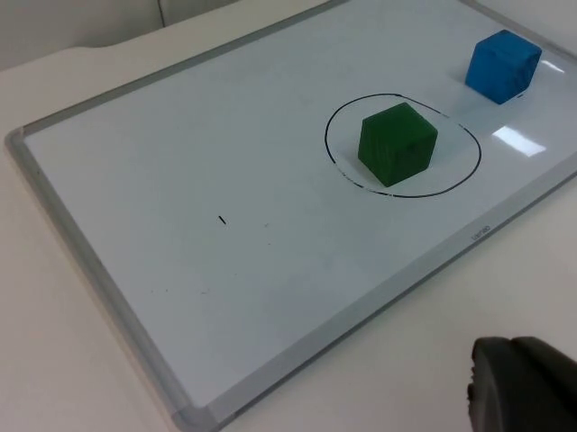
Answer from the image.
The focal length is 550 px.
Input: The blue cube at (x=502, y=66): how wide, in cm? Round it.
Output: 7 cm
Input: 18 cm of clearance, enough for the green cube at (x=396, y=145)? Yes or no?
Output: yes
Input: Which one's further back, the green cube at (x=396, y=145) or the blue cube at (x=502, y=66)?
Output: the blue cube
Input: Please report the distance between the lens and the circle at (x=405, y=195). In cm, please. Round it.
Output: 51 cm
